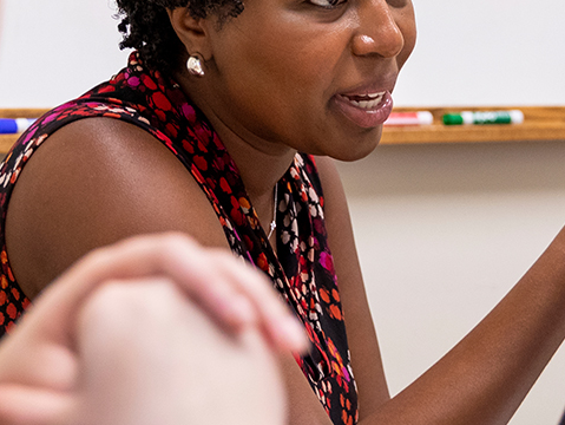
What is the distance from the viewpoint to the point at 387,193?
6.44 feet

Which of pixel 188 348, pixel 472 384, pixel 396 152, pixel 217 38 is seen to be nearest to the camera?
pixel 188 348

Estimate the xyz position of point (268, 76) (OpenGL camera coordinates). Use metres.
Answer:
(-0.01, 0.14, -1.18)

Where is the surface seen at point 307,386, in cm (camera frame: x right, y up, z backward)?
(2, -15, -106)

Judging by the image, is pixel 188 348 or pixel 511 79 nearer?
pixel 188 348

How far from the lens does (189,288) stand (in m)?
0.45

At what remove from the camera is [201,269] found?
447 millimetres

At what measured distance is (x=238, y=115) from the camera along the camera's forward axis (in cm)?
122

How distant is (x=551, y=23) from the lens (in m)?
2.04

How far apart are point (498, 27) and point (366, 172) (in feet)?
1.13

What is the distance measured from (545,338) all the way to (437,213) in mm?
996

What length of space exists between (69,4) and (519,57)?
2.59 feet

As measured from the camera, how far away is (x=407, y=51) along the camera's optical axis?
125 centimetres

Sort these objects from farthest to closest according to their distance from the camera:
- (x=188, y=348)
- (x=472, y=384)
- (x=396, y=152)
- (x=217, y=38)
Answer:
1. (x=396, y=152)
2. (x=217, y=38)
3. (x=472, y=384)
4. (x=188, y=348)

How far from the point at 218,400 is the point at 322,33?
76 cm

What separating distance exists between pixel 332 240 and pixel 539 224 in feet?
2.52

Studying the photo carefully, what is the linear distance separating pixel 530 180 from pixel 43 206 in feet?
3.94

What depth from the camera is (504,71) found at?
201cm

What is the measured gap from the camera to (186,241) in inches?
18.2

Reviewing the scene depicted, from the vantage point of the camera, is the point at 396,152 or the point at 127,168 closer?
the point at 127,168

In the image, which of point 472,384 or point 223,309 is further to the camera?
point 472,384

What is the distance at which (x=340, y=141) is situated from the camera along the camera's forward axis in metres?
1.21

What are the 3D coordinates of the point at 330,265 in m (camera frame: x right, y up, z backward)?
(0.06, -0.06, -1.38)
